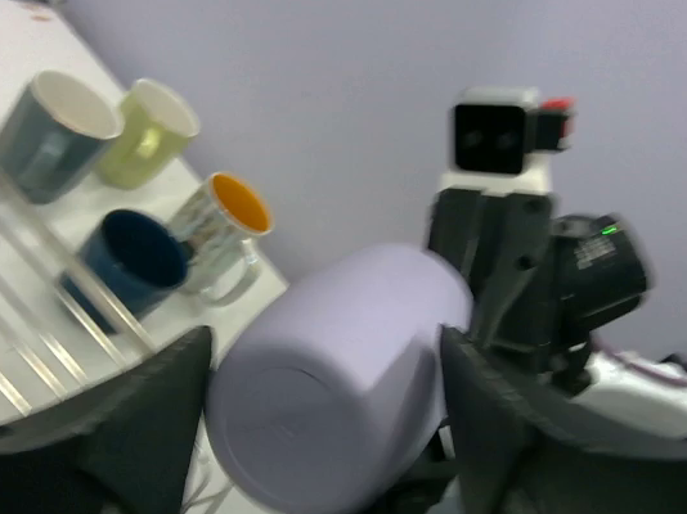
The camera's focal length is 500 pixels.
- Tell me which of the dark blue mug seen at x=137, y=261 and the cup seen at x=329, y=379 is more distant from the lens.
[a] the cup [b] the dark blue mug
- b
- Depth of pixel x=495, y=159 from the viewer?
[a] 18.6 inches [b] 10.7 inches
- b
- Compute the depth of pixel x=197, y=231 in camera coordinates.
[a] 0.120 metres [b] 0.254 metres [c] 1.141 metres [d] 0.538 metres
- d
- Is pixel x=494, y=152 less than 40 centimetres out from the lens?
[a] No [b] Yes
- b
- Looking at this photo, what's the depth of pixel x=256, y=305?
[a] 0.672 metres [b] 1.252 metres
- a
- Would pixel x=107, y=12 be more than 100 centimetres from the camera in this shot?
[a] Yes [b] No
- b
